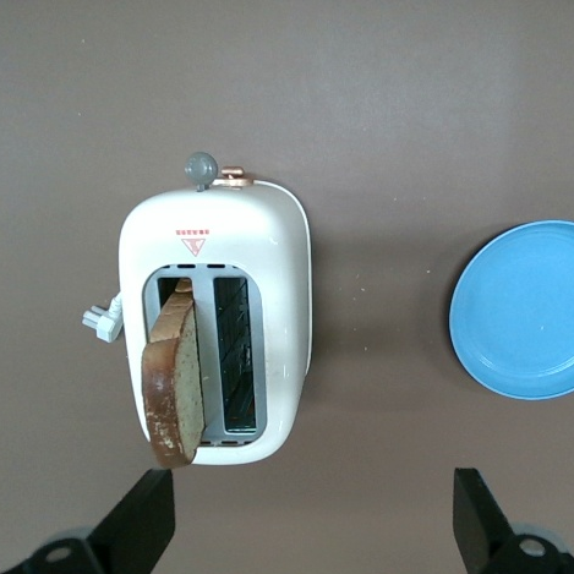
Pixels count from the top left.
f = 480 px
[request] how far forward must the claw go to be level with the blue plate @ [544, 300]
Roughly is fine.
[reply] Still 356 millimeters.
[request] Is my end effector aligned on the bread slice @ [171, 361] inside 50 millimeters?
[reply] no
[request] need to line up on the blue plate, how much each way
Roughly is fine.
[reply] Shift it 226 millimeters to the right and 29 millimeters up.
